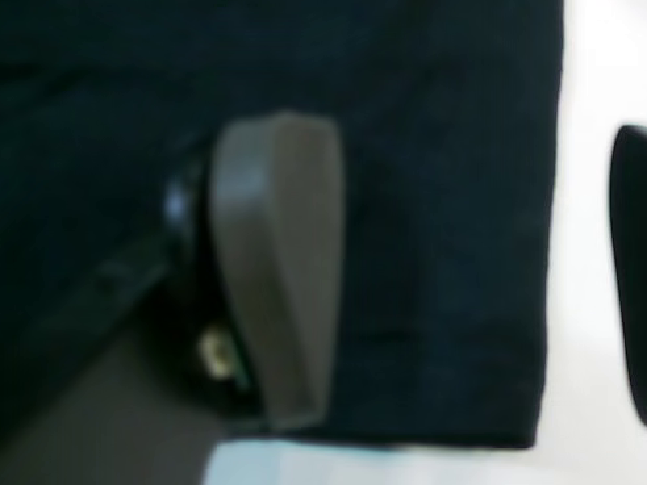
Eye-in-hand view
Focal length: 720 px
Query: Tell me if the surface at (74, 476) is nearer to the camera than 0.05 m.
Result: no
Query: Find the depth of the t-shirt at (154, 16). Answer in m.
Result: 0.178 m
Query: Along the viewing direction, how far away is the surface at (449, 472), in m?
Result: 0.175 m
Query: Checking: how far is the surface at (538, 29) from my camera right now, in m?
Result: 0.165 m
Query: Can you measure the surface at (403, 393) to the t-shirt at (154, 16), in m?
Result: 0.106 m
Query: what depth is the surface at (403, 393) at
Answer in m.
Result: 0.174 m
